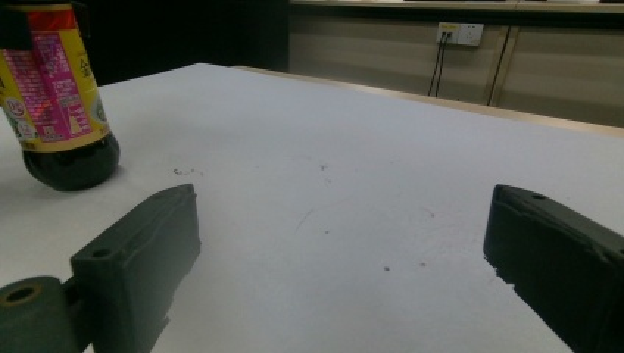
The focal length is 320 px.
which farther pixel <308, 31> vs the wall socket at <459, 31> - Pixel <308, 31>.
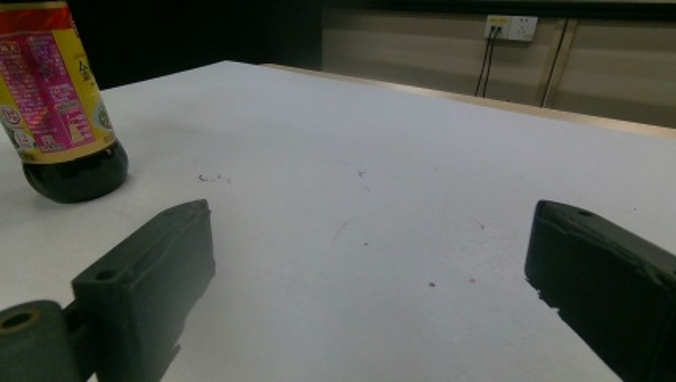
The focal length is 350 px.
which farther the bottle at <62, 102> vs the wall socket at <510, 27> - The wall socket.
